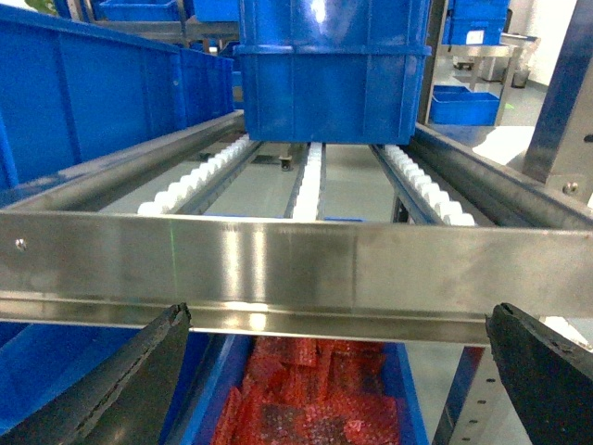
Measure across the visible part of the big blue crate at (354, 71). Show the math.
Real size ≈ 32.4 cm
Edges: (243, 71), (422, 71)
Apparent size = 422 - 243 = 179 px
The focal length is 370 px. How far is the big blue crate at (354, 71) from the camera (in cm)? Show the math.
Distance from the camera = focal length · real size / apparent size = 370 · 32.4 / 179 = 67.0 cm
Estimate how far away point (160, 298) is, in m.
0.287
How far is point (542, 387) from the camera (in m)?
0.080
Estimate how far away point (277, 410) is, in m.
0.680
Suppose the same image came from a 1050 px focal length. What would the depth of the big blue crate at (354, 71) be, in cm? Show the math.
Distance from the camera = focal length · real size / apparent size = 1050 · 32.4 / 179 = 190.1 cm
